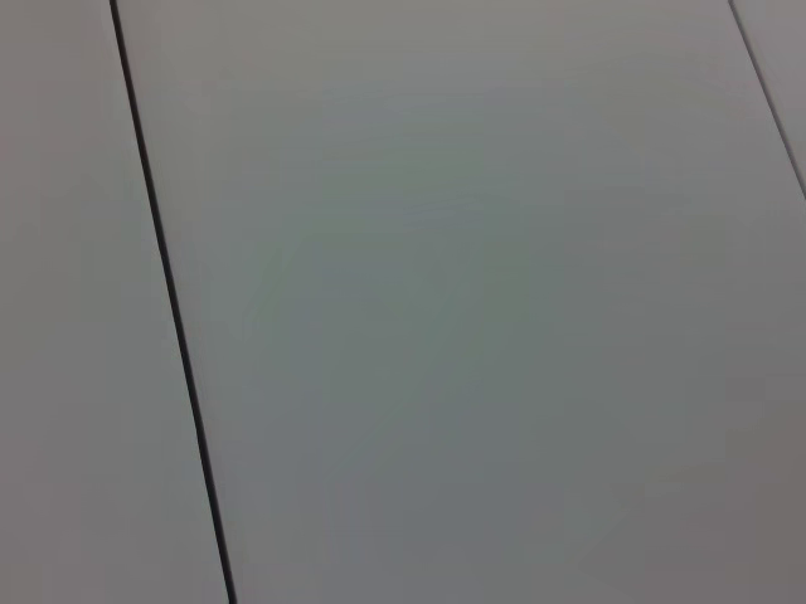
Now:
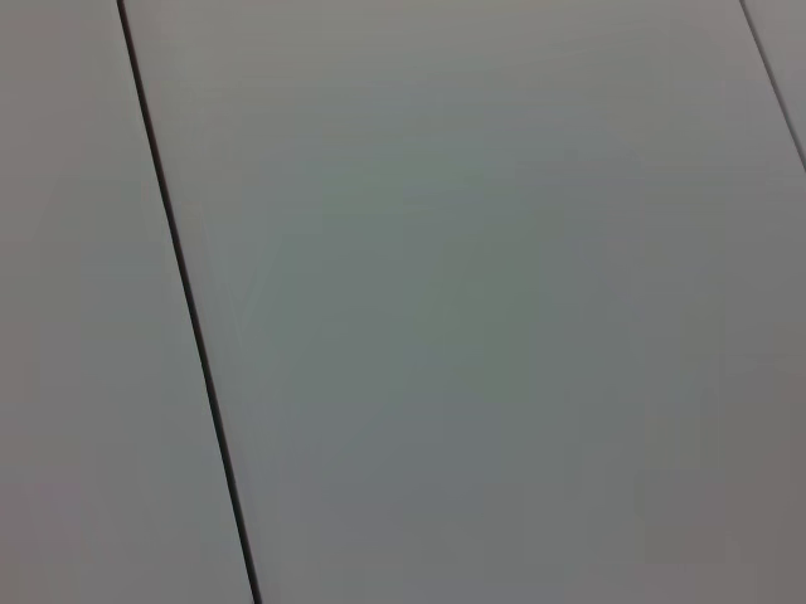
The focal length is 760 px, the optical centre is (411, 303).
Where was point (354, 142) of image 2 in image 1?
[356, 188]
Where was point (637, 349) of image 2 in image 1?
[643, 403]
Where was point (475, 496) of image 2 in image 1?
[474, 557]
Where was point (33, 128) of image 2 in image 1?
[28, 172]
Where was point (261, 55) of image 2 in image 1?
[263, 100]
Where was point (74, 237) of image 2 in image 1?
[67, 283]
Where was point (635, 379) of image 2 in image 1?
[640, 434]
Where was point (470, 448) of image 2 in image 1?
[469, 506]
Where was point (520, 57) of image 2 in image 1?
[526, 103]
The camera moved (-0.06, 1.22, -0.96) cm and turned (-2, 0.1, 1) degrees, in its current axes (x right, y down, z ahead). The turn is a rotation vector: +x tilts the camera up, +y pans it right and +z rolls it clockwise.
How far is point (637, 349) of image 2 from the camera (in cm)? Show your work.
Match in image 1: (643, 403)
Lens distortion: small
Without the rotation = (643, 403) rotated by (2, -0.1, -1) degrees = (642, 372)
Disparity in y = 372 - 349 = 23 px
Pixels from centre = 372 - 303 = 69 px
Depth = (focal length * move down - pixels from centre * move ahead) / disparity = (760 * 1.22 - 69 * (-0.96)) / 23 = (927.2 - (-66.24)) / 23 = 993.44 / 23 = 43.2 cm
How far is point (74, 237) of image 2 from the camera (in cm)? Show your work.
Match in image 1: (67, 283)
Lens distortion: small
Without the rotation = (67, 283) rotated by (2, -0.1, -1) degrees = (64, 262)
Disparity in y = 262 - 237 = 25 px
Pixels from centre = 262 - 303 = -41 px
Depth = (focal length * move down - pixels from centre * move ahead) / disparity = (760 * 1.22 - (-41) * (-0.96)) / 25 = (927.2 - 39.36) / 25 = 887.84 / 25 = 35.5 cm
